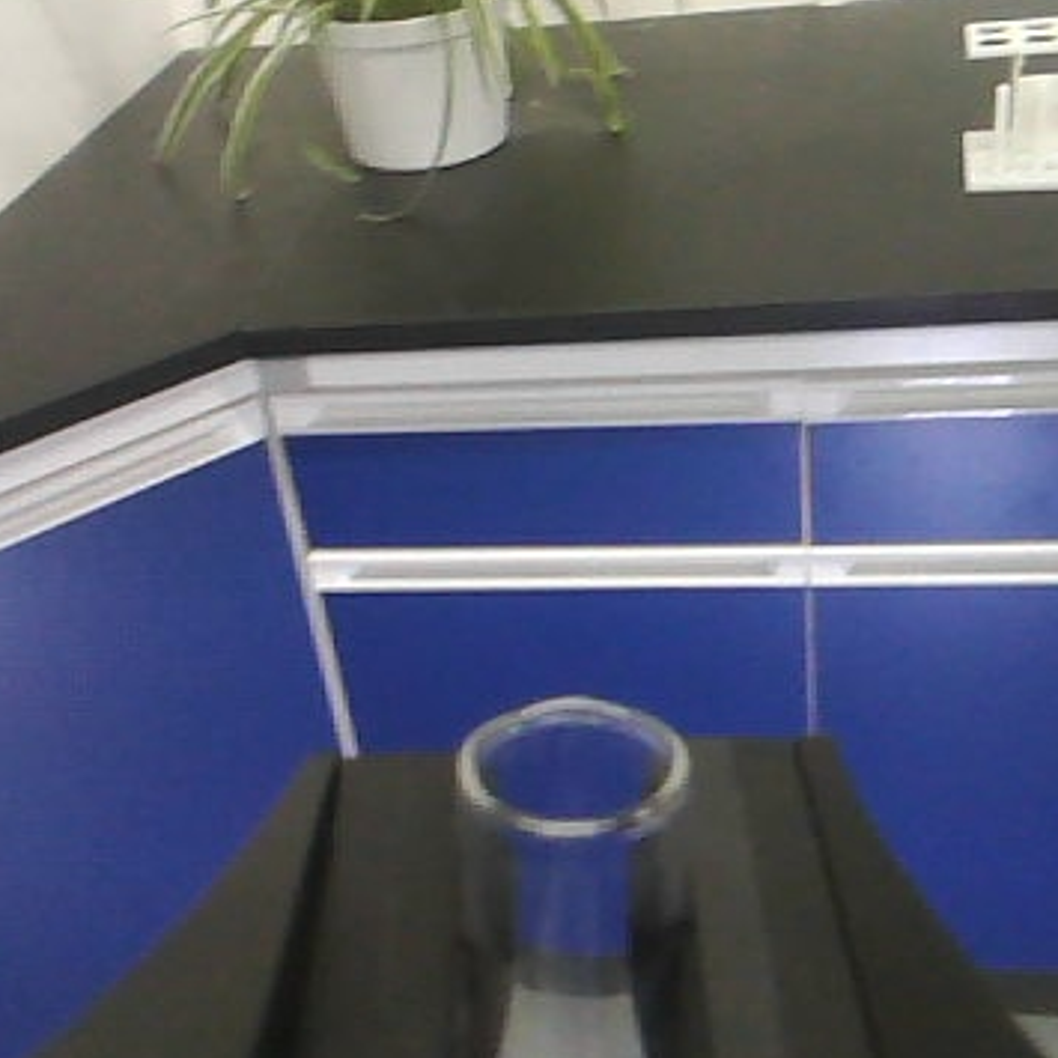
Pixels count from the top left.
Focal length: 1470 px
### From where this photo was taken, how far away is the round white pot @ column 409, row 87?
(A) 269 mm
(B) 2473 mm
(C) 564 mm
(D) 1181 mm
(D)

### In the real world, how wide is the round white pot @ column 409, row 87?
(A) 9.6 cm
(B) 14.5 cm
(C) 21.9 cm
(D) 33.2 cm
(B)

